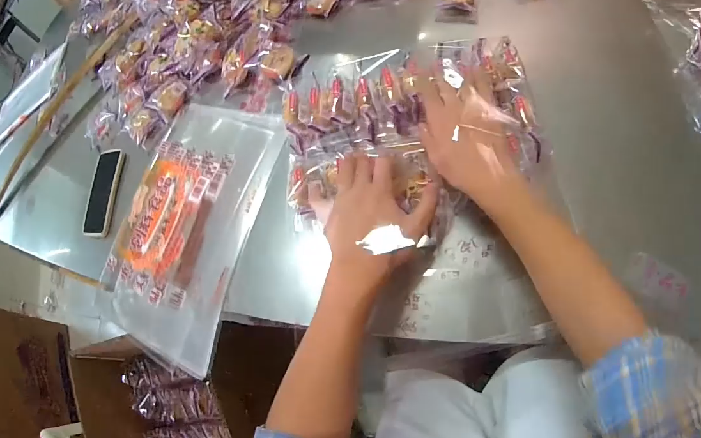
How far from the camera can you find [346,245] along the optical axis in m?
0.39

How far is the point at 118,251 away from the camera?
59.7cm

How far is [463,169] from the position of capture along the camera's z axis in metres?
0.38

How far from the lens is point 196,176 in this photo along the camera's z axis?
1.974 ft

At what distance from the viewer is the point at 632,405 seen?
0.21 metres

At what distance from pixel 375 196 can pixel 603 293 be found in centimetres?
25.0

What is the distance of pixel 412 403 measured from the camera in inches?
19.15

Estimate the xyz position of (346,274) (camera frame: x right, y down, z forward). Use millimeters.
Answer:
(-4, 53, 373)

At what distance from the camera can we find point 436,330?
0.45 m

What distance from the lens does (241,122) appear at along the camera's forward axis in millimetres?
616

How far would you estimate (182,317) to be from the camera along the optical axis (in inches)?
20.96

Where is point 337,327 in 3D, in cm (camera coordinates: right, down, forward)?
(-1.4, 9.7, 34.4)

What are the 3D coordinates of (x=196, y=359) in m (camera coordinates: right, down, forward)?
(-0.225, 0.198, 0.504)

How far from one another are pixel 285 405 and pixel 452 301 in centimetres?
23.3

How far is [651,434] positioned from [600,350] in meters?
0.10

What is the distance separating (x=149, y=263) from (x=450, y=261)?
461mm
